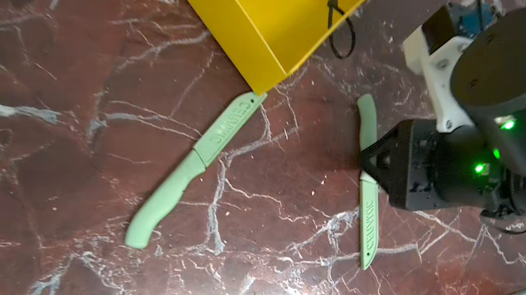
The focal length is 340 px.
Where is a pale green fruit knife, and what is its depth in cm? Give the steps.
Position in the image: (231, 120)
Endpoints: (128, 245), (252, 92)
Apparent span = √((252 − 128)² + (245 − 92)²) = 197 px
Actual span ≈ 16.2 cm
Depth = focal length × actual span ÷ apparent span = 340 × 16.2 ÷ 197 = 28.0 cm
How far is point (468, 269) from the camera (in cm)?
42.8
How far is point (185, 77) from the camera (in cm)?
29.0
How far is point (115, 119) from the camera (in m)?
0.268
